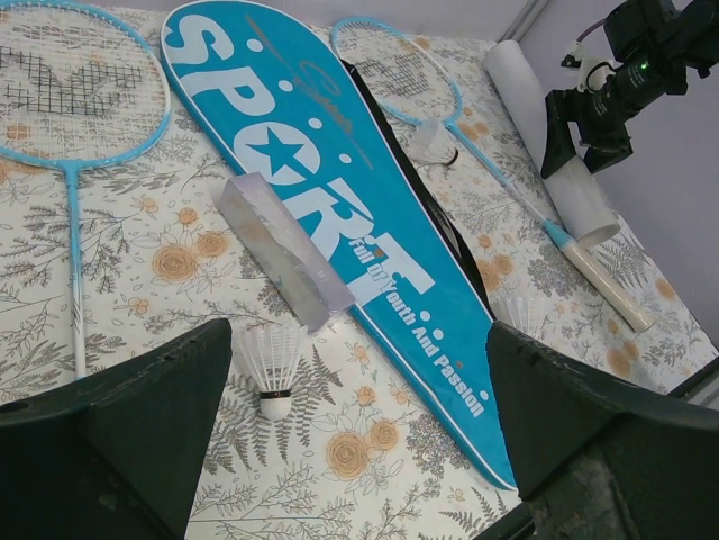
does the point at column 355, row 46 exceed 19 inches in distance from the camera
yes

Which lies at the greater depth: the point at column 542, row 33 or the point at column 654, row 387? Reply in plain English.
The point at column 542, row 33 is the more distant one.

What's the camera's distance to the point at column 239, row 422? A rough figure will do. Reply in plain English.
Roughly 14 inches from the viewpoint.

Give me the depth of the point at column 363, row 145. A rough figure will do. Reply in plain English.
Maybe 22 inches.

